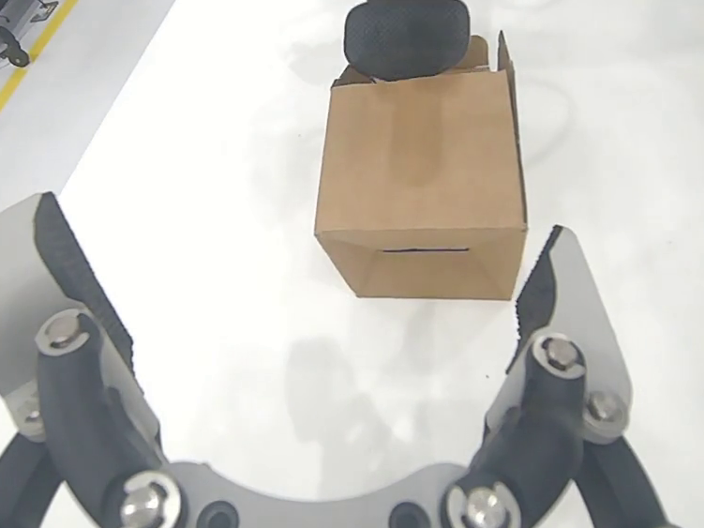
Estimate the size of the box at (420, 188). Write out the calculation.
Actual span: about 10.6 cm
Edge pixels: (420, 79), (420, 297)
Apparent span = 297 - 79 = 218 px
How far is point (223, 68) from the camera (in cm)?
37.8
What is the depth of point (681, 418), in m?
0.181
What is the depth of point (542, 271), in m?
0.106
